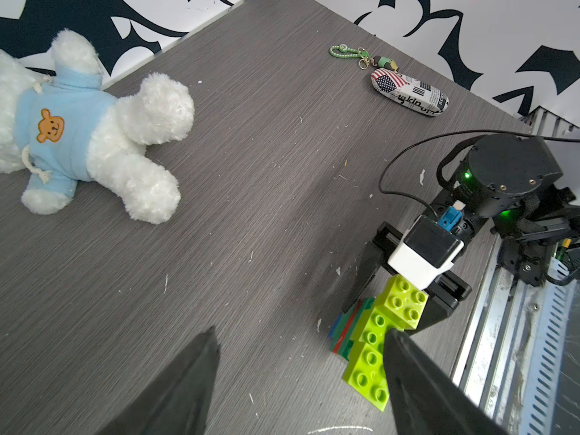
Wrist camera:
I need the actual distance from point x=502, y=375 to point x=127, y=20, not the on-screen one. Measure in centimetres. Reply in plain English.
Answer:
It's about 80.2 centimetres.
Next, the distance between point x=539, y=307 and point x=182, y=253. Measure in centimetres. Reply in plain English.
Answer:
~53.9 centimetres
Length of the straight line joining point x=235, y=136 and point x=68, y=370? Measure in centimetres. Reply in plain English.
Answer:
approx 37.1 centimetres
Distance from camera to point x=539, y=307 minus distance to point x=68, y=370: what is it? Measure in centimetres. Reply in plain English.
Answer:
Point x=539, y=307 is farther by 7.2 centimetres.
Distance from camera: which is greater, point x=182, y=253 or point x=127, y=20? Reply in plain English.
Answer:
That would be point x=127, y=20.
